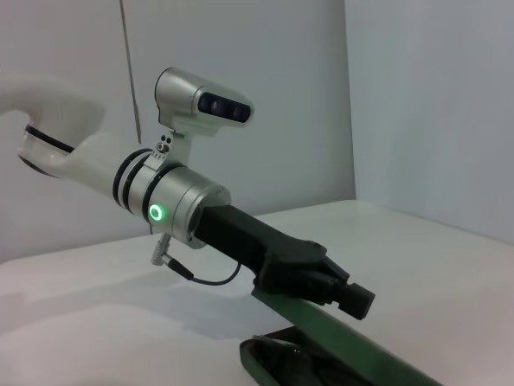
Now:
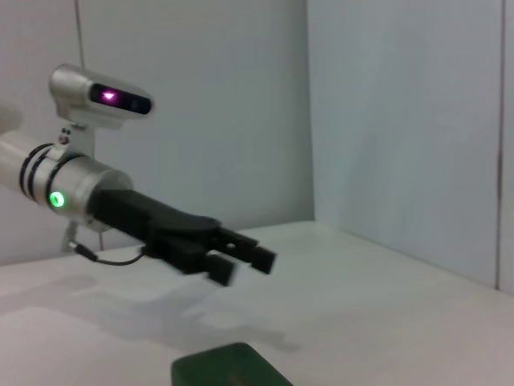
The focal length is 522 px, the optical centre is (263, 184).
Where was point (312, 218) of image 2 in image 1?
[354, 197]
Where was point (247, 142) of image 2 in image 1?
[287, 124]
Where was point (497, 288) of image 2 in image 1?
out of view
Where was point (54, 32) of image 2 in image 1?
[99, 25]
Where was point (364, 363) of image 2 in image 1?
[422, 328]
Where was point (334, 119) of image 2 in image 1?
[374, 97]
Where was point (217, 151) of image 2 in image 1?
[258, 134]
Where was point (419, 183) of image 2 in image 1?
[464, 155]
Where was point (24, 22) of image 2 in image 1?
[71, 16]
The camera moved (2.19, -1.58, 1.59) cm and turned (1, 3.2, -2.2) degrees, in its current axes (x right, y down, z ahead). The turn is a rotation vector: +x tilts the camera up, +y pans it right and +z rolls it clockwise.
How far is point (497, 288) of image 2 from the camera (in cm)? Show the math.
Match in image 1: out of view, so can't triangulate
Estimated depth: about 61.8 cm
